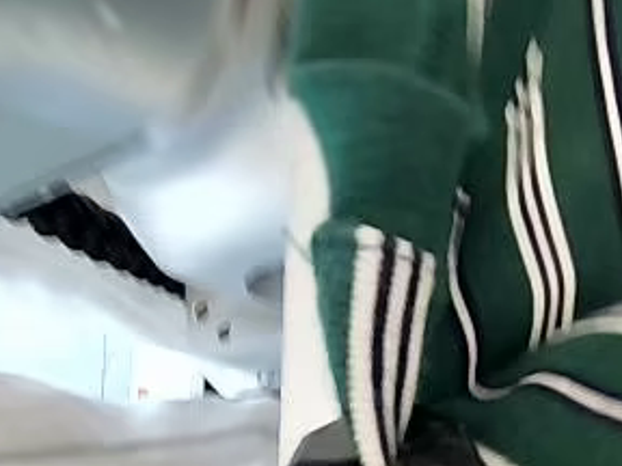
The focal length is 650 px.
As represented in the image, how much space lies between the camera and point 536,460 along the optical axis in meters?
0.078

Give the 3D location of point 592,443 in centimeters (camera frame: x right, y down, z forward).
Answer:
(3.6, 2.7, 7.8)

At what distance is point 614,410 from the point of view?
0.260 ft

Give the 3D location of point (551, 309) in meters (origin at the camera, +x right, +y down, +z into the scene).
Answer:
(0.039, 0.012, 0.102)

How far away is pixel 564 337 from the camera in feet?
0.301

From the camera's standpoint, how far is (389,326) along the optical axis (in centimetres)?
7.6

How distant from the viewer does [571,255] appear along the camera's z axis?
105 millimetres

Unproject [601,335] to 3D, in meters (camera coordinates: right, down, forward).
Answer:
(0.042, 0.014, 0.089)

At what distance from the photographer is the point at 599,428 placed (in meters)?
0.079

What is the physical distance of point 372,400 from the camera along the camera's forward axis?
0.072 m

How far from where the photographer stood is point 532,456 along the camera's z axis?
3.10 inches

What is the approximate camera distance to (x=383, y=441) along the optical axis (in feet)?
0.230
